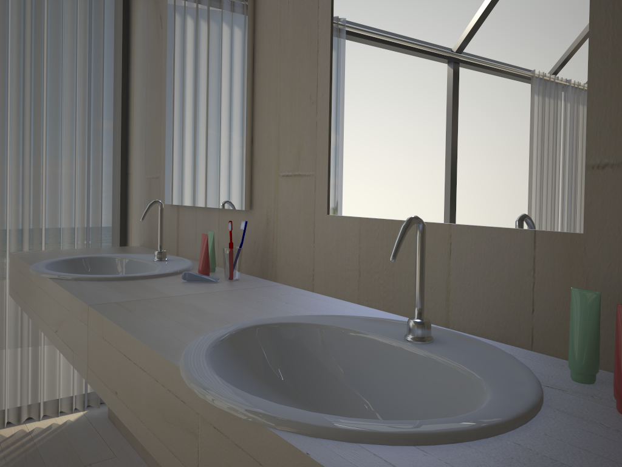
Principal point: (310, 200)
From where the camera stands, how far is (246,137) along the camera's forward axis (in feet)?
5.47

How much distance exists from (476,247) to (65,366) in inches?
82.4

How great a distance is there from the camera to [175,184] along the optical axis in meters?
2.10

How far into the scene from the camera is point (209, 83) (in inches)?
73.4

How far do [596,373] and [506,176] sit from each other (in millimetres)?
358

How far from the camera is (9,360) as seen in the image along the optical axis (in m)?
2.30

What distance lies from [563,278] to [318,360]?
457 millimetres

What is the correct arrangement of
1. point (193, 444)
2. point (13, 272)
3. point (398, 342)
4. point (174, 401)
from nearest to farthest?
point (193, 444) < point (174, 401) < point (398, 342) < point (13, 272)

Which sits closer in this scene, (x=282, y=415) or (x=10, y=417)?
(x=282, y=415)

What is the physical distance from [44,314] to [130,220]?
103 cm

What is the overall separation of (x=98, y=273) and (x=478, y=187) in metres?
1.49

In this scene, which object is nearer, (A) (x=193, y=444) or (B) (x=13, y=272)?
(A) (x=193, y=444)

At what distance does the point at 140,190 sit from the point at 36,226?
457mm

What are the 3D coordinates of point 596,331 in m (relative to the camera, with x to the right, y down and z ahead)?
(0.40, 0.18, 0.76)

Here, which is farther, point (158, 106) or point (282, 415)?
point (158, 106)

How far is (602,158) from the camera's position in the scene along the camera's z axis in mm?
828

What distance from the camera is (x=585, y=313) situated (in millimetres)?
768

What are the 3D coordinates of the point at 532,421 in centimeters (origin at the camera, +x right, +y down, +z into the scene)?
(26, 26, 63)

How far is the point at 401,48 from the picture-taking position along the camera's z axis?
1175 millimetres

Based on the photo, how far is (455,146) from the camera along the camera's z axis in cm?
106

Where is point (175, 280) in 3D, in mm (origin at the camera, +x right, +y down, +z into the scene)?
(-398, 231, 1576)

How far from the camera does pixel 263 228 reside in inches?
63.8

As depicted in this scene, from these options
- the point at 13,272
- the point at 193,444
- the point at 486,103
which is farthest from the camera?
the point at 13,272
